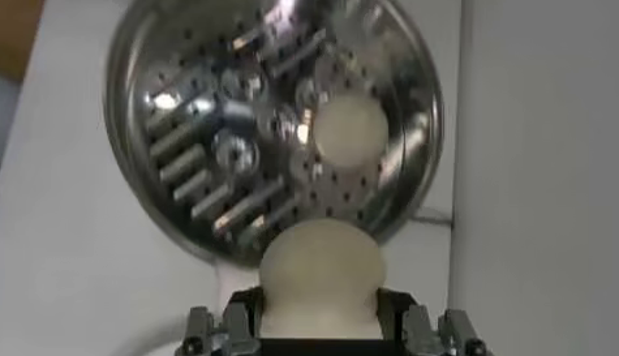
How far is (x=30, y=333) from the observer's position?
46.4 centimetres

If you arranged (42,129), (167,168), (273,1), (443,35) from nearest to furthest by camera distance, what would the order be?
(167,168) < (273,1) < (42,129) < (443,35)

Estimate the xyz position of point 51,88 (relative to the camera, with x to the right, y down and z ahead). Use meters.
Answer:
(-0.320, -0.111, 0.532)

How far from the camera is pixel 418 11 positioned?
70.3 cm

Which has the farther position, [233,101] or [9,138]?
[9,138]

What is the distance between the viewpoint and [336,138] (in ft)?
1.35

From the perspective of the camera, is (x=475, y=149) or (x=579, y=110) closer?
(x=579, y=110)

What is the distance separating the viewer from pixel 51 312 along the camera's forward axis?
18.65 inches

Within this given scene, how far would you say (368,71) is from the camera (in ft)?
1.55

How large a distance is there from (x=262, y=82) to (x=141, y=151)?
0.14 metres

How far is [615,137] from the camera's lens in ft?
1.38

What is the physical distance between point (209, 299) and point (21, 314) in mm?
207

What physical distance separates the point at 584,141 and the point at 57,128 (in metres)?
0.59

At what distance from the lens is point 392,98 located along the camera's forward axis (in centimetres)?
44.8

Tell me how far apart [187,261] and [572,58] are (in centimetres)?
50.4

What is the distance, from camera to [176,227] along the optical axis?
33.1 centimetres

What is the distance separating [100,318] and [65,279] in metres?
0.06

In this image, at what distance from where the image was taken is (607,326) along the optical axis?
0.38m

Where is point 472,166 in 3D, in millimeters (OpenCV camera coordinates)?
(228, -16, 611)

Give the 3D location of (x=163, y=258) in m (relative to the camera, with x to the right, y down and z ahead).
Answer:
(-0.178, 0.098, 0.517)

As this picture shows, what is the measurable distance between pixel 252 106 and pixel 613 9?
1.254ft

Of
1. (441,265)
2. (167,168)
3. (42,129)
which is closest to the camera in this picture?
(167,168)

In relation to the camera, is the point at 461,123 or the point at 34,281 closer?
the point at 34,281
